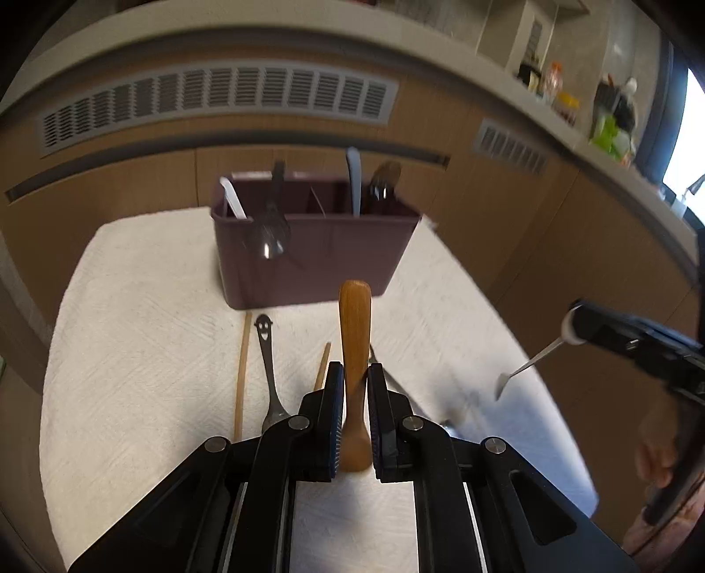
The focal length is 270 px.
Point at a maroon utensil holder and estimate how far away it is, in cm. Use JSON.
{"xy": [336, 247], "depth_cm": 24.4}
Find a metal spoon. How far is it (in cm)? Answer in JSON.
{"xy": [270, 231], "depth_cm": 18.8}
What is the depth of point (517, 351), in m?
0.305
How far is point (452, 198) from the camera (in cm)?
53.5
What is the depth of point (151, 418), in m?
0.158
